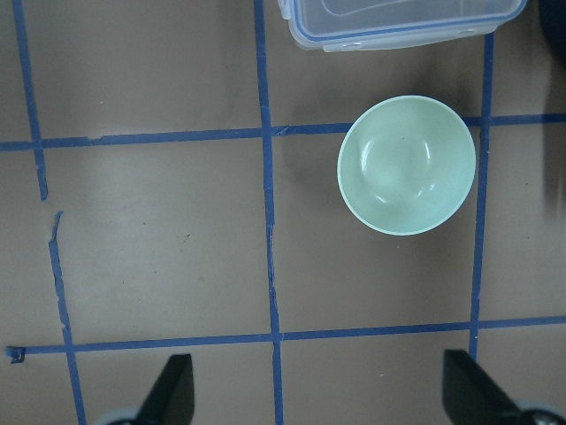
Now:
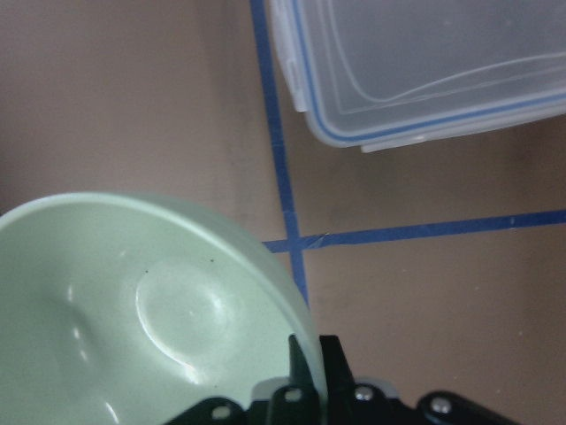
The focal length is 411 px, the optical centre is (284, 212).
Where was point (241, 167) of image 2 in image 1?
[233, 70]
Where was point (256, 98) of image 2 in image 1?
[248, 20]
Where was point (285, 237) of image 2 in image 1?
[260, 126]
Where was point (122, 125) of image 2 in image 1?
[144, 28]
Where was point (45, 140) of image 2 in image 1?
[80, 34]
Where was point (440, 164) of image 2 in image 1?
[371, 81]
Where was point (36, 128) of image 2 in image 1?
[73, 24]
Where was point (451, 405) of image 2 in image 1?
on the gripper
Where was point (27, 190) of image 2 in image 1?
[59, 73]
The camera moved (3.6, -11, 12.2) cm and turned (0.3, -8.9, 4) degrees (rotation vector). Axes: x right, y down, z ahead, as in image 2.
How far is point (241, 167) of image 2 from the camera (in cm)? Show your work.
In image 1: (233, 70)
Lens distortion: small
Corrected for the turn = (233, 70) rotated by (-0.3, 8.9, -4) degrees = (288, 75)
Shift in y = 75 − 167 = -92 px
Pixels from centre = 75 − 212 = -137 px
Depth = (focal length × move down − pixels from centre × move ahead) ÷ shift = (411 × (-11) − (-137) × 12.2) ÷ (-92) = (-4521 − (-1671.4)) ÷ (-92) = -2849.6 ÷ (-92) = 31.0 cm
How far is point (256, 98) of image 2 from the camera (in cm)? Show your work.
In image 1: (248, 20)
Lens distortion: small
Corrected for the turn = (248, 20) rotated by (-0.3, 8.9, -4) degrees = (299, 24)
Shift in y = 24 − 98 = -74 px
Pixels from centre = 24 − 212 = -188 px
Depth = (focal length × move down − pixels from centre × move ahead) ÷ shift = (411 × (-11) − (-188) × 12.2) ÷ (-74) = (-4521 − (-2293.6)) ÷ (-74) = -2227.4 ÷ (-74) = 30.1 cm
